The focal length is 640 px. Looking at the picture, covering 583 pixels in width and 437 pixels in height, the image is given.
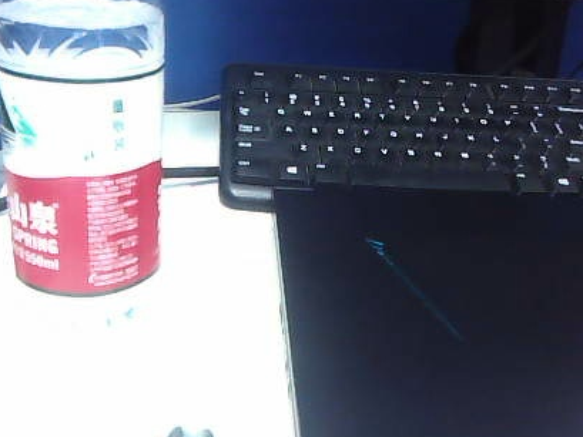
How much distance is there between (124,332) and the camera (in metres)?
0.265

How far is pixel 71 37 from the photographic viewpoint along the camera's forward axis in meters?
0.208

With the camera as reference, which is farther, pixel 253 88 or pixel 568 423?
pixel 253 88

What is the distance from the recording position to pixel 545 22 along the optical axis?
21.13 inches

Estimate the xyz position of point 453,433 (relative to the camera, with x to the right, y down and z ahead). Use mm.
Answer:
(56, 75, 236)

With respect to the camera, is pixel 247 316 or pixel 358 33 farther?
pixel 358 33

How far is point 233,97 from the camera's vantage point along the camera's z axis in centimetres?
46.7

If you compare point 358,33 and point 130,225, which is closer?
point 130,225

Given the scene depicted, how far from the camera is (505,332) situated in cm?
29.0

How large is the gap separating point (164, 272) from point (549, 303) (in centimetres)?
18.3

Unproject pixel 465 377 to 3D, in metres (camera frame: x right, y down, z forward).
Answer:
(0.067, 0.062, 0.262)

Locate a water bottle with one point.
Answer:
(79,74)

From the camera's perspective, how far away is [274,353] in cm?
27.4

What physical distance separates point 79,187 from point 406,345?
147 mm

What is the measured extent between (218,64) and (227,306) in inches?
13.24

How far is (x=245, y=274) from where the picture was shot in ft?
1.061

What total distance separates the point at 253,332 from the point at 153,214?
70 mm

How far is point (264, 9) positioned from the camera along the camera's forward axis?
0.561m
